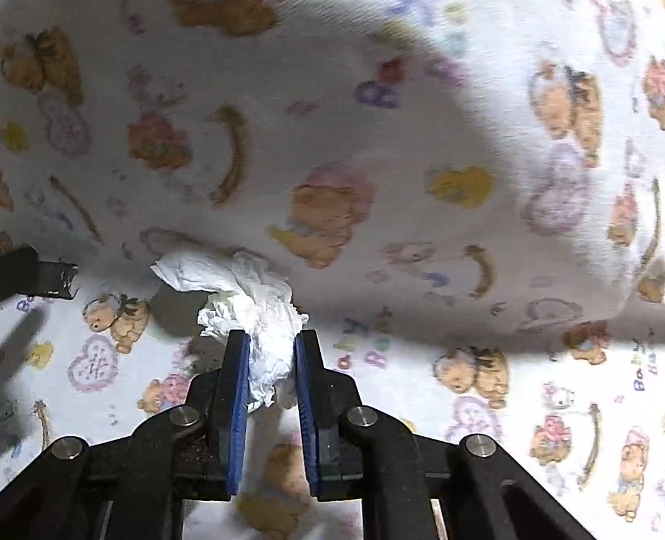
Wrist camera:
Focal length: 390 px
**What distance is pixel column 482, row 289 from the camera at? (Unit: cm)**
It's 14 cm away.

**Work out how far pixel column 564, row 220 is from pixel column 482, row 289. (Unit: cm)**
I get 5 cm.

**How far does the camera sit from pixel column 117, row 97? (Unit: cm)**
Approximately 10 cm.

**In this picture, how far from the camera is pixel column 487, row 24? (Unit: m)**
Depth: 0.08 m.

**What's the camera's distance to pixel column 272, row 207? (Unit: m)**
Pixel column 272, row 207 sits about 0.12 m away.

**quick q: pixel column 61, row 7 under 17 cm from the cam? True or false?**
true

